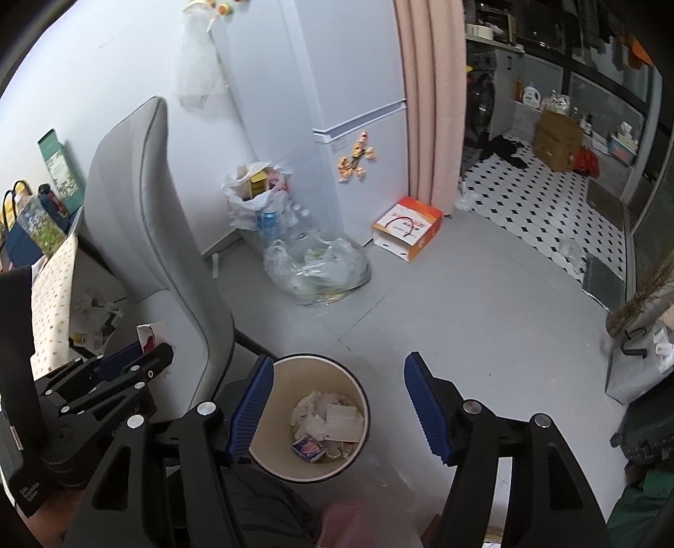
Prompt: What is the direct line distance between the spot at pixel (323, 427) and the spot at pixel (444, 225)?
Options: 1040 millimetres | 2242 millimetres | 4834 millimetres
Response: 1040 millimetres

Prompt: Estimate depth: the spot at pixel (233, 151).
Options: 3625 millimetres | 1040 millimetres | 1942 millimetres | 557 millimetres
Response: 1040 millimetres

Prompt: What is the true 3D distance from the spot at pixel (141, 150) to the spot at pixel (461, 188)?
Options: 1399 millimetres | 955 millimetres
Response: 1399 millimetres

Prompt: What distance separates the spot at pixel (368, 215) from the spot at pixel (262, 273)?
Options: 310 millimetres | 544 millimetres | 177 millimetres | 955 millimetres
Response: 544 millimetres

